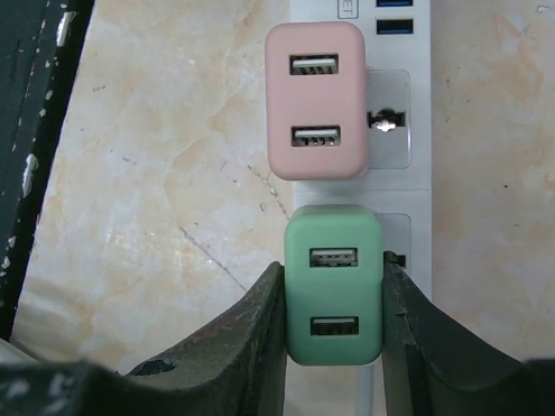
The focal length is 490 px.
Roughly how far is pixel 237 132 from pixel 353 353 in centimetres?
11.4

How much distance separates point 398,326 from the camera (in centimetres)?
9.4

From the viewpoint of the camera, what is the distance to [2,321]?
0.24 metres

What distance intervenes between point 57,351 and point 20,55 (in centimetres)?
12.9

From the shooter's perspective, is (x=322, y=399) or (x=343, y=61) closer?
(x=343, y=61)

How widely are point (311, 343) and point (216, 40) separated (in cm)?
13.6

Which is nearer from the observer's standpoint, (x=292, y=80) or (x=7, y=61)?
(x=292, y=80)

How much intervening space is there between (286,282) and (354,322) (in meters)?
0.02

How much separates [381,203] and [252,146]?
0.07 metres

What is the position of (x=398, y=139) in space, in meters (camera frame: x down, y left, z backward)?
(-0.024, -0.042, -0.163)

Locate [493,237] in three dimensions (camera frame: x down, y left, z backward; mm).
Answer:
(12, -89, -189)

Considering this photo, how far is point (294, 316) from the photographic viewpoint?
0.410 feet

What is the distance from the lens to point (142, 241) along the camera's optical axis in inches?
8.67

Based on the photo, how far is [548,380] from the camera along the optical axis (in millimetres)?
31

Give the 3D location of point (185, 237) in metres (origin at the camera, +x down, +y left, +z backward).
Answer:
(0.012, 0.038, -0.216)

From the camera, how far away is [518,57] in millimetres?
181

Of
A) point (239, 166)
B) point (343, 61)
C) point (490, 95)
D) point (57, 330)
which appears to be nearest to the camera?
point (343, 61)

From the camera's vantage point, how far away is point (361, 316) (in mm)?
123

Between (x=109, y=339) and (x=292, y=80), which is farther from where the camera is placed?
(x=109, y=339)

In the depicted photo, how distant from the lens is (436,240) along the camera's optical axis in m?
0.19

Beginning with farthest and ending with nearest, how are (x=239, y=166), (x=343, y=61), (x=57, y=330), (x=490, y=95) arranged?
(x=57, y=330) > (x=239, y=166) > (x=490, y=95) > (x=343, y=61)

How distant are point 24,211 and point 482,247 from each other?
0.20m

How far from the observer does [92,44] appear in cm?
21.7
